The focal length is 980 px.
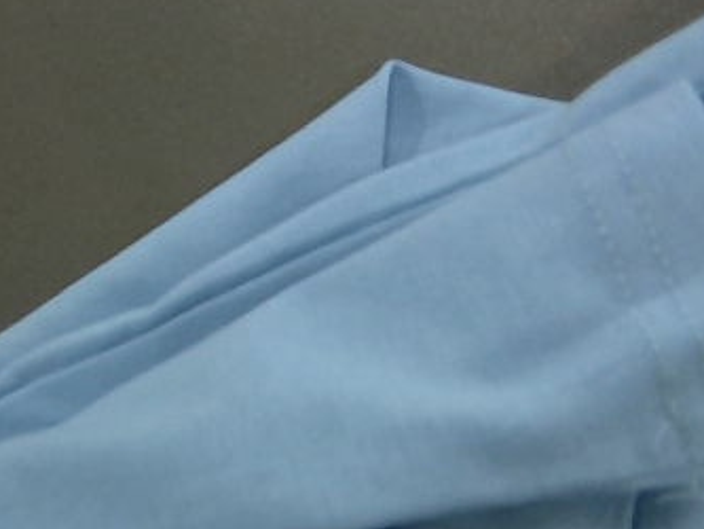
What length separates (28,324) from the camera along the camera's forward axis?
0.18m

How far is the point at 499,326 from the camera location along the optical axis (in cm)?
15.9

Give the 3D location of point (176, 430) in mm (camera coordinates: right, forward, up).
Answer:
(-29, 163, -28)

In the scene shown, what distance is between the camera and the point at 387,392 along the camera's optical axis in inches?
6.26

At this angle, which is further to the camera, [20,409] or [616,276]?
[20,409]

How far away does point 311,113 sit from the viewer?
0.622 ft

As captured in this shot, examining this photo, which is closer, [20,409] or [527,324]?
[527,324]

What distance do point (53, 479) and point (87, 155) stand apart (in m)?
0.07

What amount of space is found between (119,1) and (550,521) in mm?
129

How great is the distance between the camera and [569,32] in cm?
18.6

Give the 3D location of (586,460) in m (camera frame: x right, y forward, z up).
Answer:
(0.036, 0.155, -0.030)

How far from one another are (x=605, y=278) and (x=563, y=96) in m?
0.04

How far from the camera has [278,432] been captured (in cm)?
15.9

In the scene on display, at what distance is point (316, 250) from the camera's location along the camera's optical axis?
17.6 cm

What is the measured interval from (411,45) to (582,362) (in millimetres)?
71

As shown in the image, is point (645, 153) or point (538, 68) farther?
point (538, 68)

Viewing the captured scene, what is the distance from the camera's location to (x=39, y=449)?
16.8 cm

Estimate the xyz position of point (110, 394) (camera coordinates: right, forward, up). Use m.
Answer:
(-0.044, 0.175, -0.024)

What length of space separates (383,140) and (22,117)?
0.07m

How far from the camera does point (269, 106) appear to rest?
0.19 metres

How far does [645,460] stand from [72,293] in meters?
0.10
